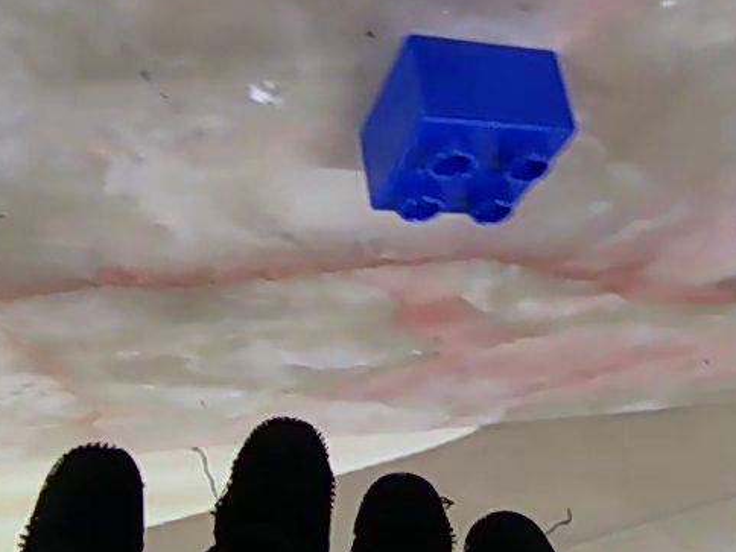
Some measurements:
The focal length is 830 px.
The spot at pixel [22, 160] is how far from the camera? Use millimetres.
~180 mm.

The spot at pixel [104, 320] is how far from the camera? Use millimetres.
~256 mm.

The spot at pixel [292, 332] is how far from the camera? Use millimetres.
~283 mm.

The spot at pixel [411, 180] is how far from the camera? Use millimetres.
~166 mm.

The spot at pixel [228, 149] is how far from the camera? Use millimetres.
~184 mm.

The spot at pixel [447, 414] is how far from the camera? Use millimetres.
~384 mm.

